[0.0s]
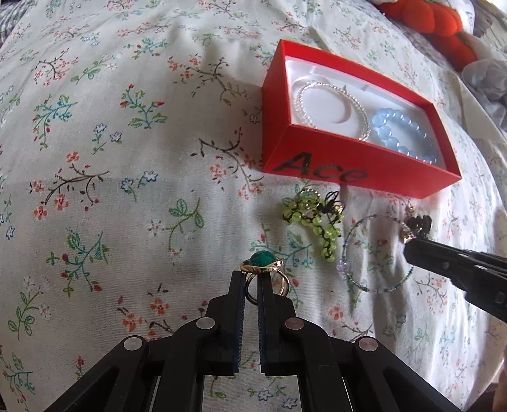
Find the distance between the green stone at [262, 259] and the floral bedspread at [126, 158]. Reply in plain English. Going straight from the green stone at [262, 259] to the floral bedspread at [126, 158] covers 10.9 centimetres.
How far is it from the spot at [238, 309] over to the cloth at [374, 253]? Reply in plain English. The spot at [238, 309] and the cloth at [374, 253] sit about 13.4 centimetres from each other.
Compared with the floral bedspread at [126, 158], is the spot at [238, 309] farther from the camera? No.
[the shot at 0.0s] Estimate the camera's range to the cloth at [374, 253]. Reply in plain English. Seen from the camera, the cloth at [374, 253] lies at a depth of 17.3 centimetres.
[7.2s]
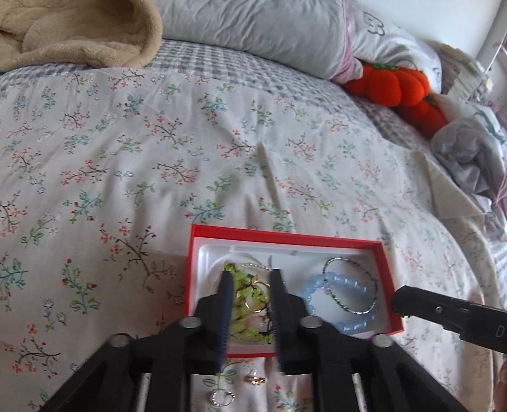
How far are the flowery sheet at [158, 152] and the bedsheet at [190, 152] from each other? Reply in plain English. The real-world distance between the flowery sheet at [158, 152] and the bedsheet at [190, 152] is approximately 4.5 centimetres.
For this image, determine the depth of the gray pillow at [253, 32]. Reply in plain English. From the lens, the gray pillow at [253, 32] is about 47.8 centimetres away.
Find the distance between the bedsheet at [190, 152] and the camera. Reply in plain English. The z-distance from the camera to the bedsheet at [190, 152] is 30.8 centimetres.
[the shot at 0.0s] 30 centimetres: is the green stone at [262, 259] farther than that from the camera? No.
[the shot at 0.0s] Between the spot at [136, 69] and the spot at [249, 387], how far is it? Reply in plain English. The segment joining the spot at [249, 387] and the spot at [136, 69] has a length of 25.8 centimetres.
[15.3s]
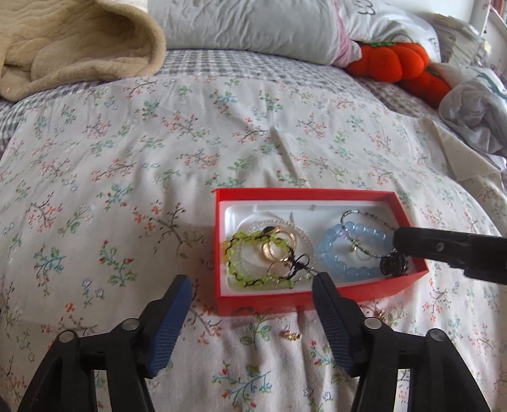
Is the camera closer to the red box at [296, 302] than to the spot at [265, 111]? Yes.
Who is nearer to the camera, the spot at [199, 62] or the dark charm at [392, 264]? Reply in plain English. For the spot at [199, 62] versus the dark charm at [392, 264], closer to the camera is the dark charm at [392, 264].
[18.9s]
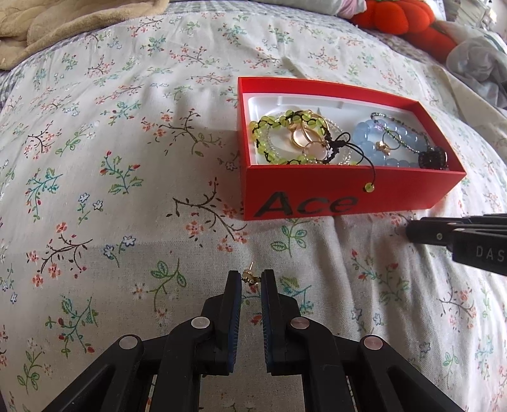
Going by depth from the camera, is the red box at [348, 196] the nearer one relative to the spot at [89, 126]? Yes.
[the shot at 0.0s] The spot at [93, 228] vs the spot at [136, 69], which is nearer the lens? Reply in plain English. Of the spot at [93, 228] and the spot at [136, 69], the shallower in depth is the spot at [93, 228].
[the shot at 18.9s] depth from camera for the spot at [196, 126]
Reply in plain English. The distance between the lens and the spot at [196, 126] is 19.4 centimetres.
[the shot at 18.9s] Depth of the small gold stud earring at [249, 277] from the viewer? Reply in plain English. From where the picture was taken, the small gold stud earring at [249, 277] is about 14.0 centimetres away.
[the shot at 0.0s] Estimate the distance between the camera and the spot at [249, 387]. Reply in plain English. Measured from the camera, the spot at [249, 387] is 11.2 centimetres away.
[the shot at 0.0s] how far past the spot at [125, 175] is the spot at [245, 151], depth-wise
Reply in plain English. Along the optical axis, the spot at [245, 151] is offset behind the spot at [125, 175] by 3.2 centimetres.
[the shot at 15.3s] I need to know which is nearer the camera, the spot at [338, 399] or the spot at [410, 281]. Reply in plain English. The nearer to the camera, of the spot at [338, 399] and the spot at [410, 281], is the spot at [338, 399].
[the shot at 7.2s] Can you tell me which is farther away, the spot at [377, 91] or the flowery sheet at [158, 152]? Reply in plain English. Looking at the spot at [377, 91] and the flowery sheet at [158, 152], the one further back is the spot at [377, 91].
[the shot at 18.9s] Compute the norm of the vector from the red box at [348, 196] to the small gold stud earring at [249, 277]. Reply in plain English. From the red box at [348, 196] to the small gold stud earring at [249, 277] it is 8.3 centimetres.
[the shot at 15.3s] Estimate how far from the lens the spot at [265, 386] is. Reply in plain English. The distance between the lens and the spot at [265, 386] is 14.7 centimetres.
